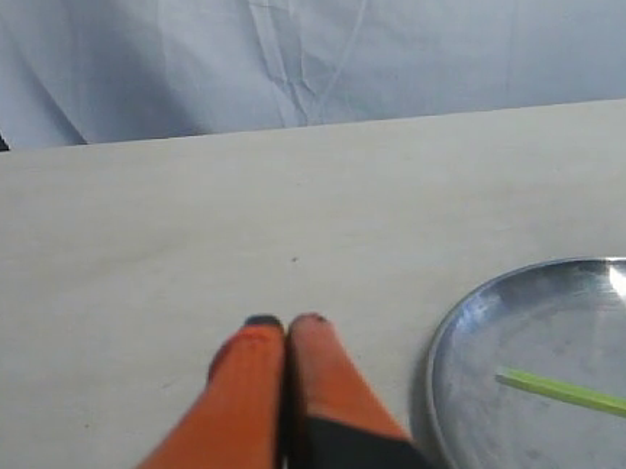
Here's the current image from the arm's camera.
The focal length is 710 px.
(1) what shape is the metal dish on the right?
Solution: It looks round, though the right and bottom edges are cut off by the frame.
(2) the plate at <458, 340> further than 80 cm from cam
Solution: No.
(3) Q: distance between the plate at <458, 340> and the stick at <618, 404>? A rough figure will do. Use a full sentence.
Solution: Measured in 3D, the distance from the plate at <458, 340> to the stick at <618, 404> is 8 cm.
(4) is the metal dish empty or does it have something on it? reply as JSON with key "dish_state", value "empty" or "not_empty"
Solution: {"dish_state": "not_empty"}
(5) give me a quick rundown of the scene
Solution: A pale tabletop with a silver metal plate at the lower right, holding a thin green stick-like item. Blurry orange gripper fingers poke in from the bottom, and a light bluish-grey sheet hangs behind the table. The rest of the table is mostly clear.
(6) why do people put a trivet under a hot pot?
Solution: To protect the surface from heat
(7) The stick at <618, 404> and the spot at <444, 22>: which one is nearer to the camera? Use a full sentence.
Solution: Of the stick at <618, 404> and the spot at <444, 22>, the lower depth value goes to the stick at <618, 404>.
